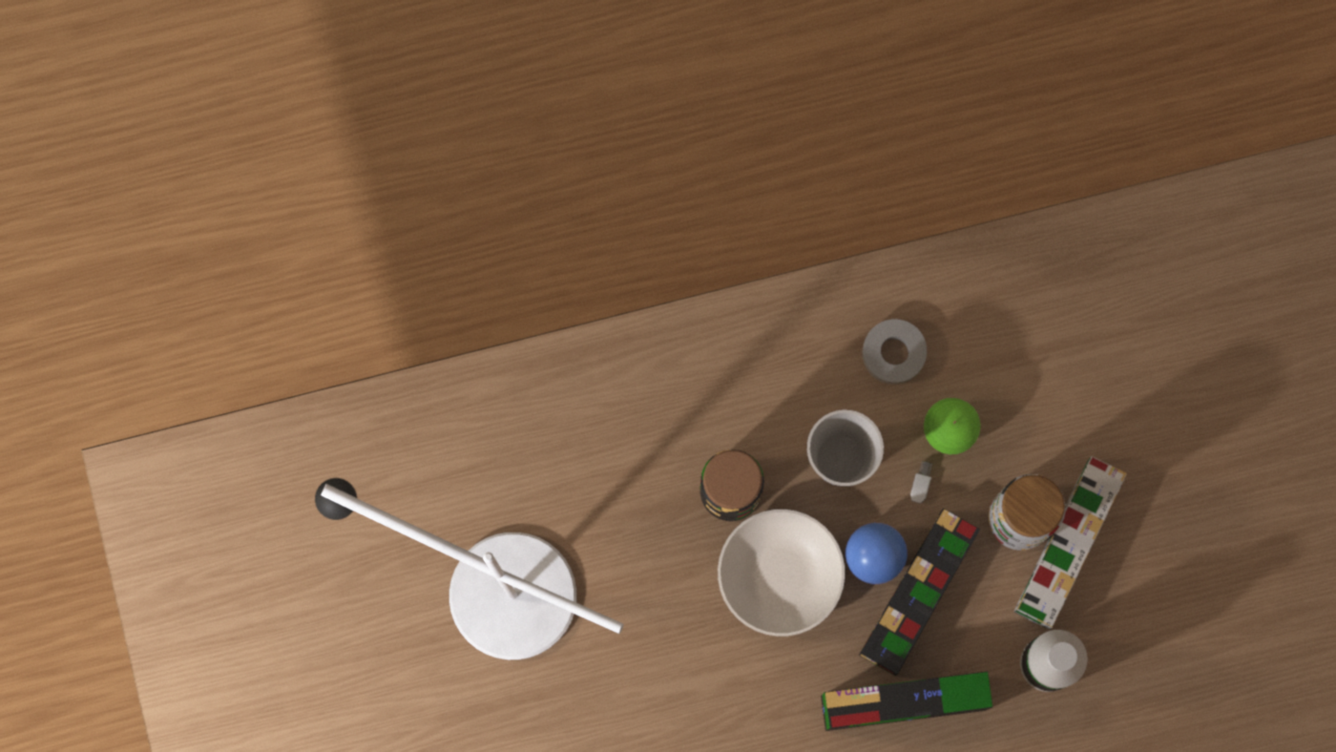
So how far away from us is the ball near <330, 505> in this picture?
=> about 3.31 metres
Depth to the box near <907, 700>, please.
=> about 3.52 metres
Find the real distance, not the image one, between the ball near <330, 505> and the box near <907, 700>.
=> about 0.67 metres
Do you think the spot at pixel <430, 75> or the spot at pixel <898, 664> is closer to the camera?
=> the spot at pixel <898, 664>
Judging from the image, how far is the spot at pixel <691, 254> from the jar near <1027, 511>?
=> about 1.02 metres
Which lies at the greater depth: the spot at pixel <691, 254> or the jar near <1027, 511>?
=> the spot at pixel <691, 254>
Tell me the distance between the camera and the spot at pixel <1315, 622>.
=> about 3.62 metres
Depth to the spot at pixel <1101, 488>, please.
=> about 3.60 metres
